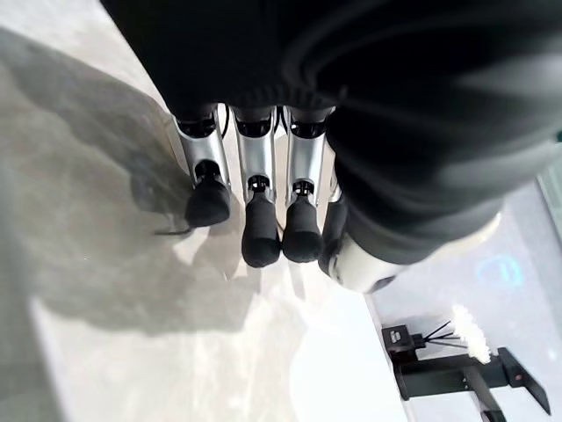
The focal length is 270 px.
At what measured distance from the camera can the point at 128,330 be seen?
97mm

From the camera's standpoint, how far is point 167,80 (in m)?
0.076

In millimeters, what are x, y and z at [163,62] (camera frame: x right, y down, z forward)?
(-31, -42, 70)

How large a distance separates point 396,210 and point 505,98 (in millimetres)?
32

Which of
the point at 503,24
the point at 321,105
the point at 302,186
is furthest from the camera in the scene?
the point at 302,186

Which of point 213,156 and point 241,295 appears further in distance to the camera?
point 241,295

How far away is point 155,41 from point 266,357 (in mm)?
140

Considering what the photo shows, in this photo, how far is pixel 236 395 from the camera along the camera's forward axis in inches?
4.62

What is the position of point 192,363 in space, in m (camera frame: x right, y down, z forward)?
(-0.036, 0.052, 0.107)

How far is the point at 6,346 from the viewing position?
0.255ft

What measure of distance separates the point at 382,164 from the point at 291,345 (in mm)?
148

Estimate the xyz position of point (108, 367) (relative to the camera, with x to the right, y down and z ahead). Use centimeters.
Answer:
(-5.8, 4.5, 9.1)

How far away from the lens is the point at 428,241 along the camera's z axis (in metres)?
0.083

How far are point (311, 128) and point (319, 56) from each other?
0.055m

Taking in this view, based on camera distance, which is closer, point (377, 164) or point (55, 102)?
point (377, 164)

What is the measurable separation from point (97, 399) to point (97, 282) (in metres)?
0.036

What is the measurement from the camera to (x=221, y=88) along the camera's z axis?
0.255 feet

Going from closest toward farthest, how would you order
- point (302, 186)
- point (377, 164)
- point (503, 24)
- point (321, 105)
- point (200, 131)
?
point (503, 24) < point (377, 164) < point (321, 105) < point (200, 131) < point (302, 186)

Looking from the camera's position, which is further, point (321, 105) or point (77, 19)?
point (77, 19)

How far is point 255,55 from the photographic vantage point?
6.4 cm

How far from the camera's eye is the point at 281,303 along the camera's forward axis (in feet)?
0.602

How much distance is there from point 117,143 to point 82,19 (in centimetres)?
6.2

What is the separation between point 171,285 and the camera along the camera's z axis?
111mm
